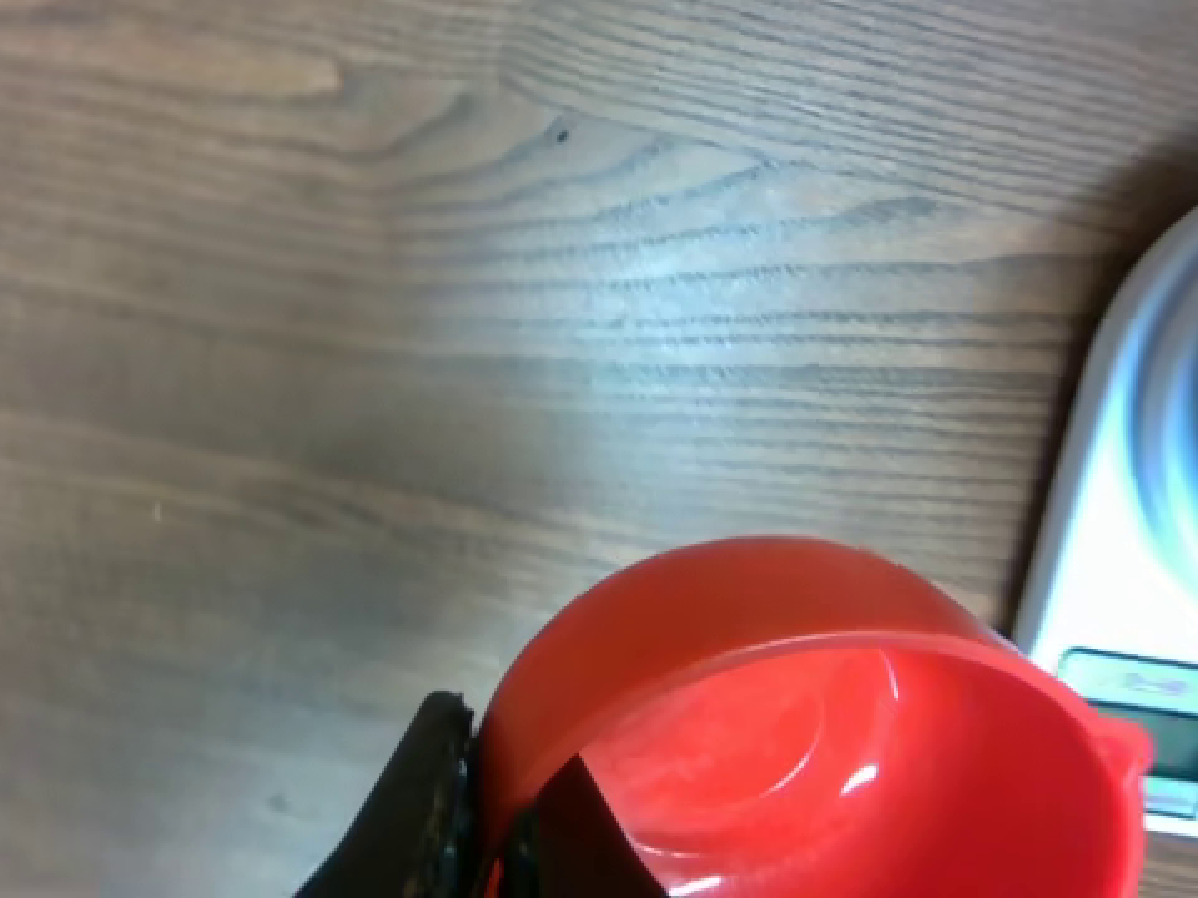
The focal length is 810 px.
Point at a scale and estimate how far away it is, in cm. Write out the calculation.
Position in the image: (1156, 622)
Edges: (1156, 245), (1156, 829)
Apparent size = 829 - 245 = 584 px
True size ≈ 19.2 cm
Distance = focal length × true size / apparent size = 810 × 19.2 / 584 = 26.6 cm
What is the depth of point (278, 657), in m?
0.27
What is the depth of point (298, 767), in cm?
27.2
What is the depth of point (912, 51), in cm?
24.5
